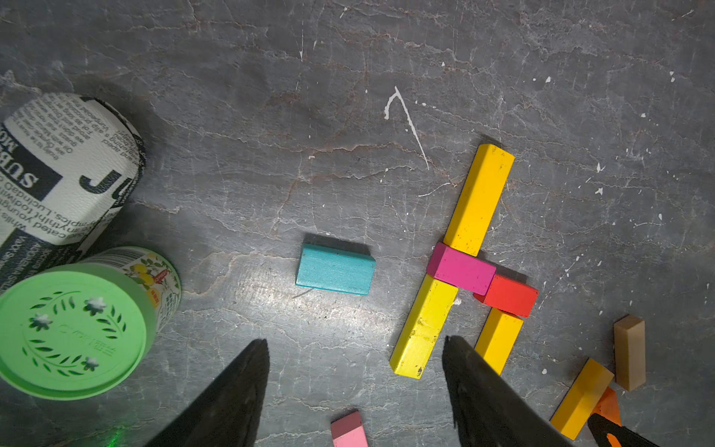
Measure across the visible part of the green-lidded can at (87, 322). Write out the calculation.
Real span ≈ 6.8 cm
Edges: (68, 264), (109, 389)
Span in pixels = √((109 − 68)² + (389 − 264)²) = 132 px
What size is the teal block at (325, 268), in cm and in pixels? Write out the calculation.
Real span ≈ 6.0 cm
Edges: (299, 263), (372, 277)
Span in pixels = √((372 − 299)² + (277 − 263)²) = 74 px
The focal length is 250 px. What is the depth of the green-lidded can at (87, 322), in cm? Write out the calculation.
Distance from the camera = focal length × real span ÷ span in pixels = 250 × 6.8 ÷ 132 = 12.9 cm
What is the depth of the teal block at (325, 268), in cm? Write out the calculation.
Distance from the camera = focal length × real span ÷ span in pixels = 250 × 6.0 ÷ 74 = 20.3 cm
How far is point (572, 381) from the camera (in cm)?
30.8
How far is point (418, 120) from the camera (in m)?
0.21
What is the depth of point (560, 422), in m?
0.30
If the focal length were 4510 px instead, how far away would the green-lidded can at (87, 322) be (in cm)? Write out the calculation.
Distance from the camera = focal length × real span ÷ span in pixels = 4510 × 6.8 ÷ 132 = 232.3 cm
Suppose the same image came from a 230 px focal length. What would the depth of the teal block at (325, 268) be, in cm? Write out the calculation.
Distance from the camera = focal length × real span ÷ span in pixels = 230 × 6.0 ÷ 74 = 18.6 cm
